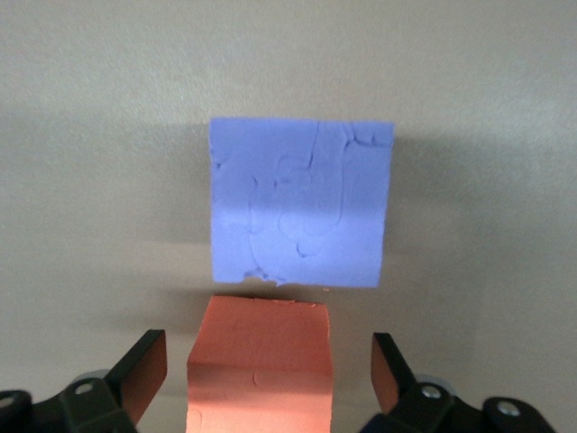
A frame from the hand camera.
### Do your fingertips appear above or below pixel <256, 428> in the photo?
above

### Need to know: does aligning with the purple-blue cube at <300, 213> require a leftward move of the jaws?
no

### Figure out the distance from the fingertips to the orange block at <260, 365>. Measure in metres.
about 0.027 metres

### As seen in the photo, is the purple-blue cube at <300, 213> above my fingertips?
yes

